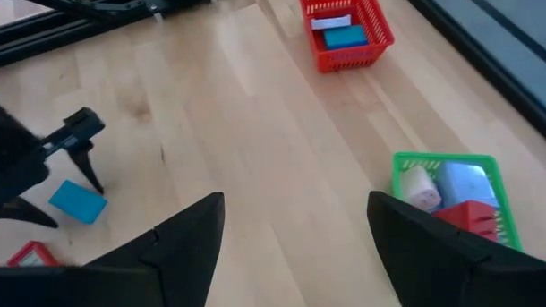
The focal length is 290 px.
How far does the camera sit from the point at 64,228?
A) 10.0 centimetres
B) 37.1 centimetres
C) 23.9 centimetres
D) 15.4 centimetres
B
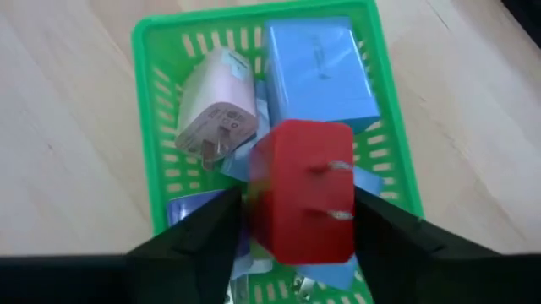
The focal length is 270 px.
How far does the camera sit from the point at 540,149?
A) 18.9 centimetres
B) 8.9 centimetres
A
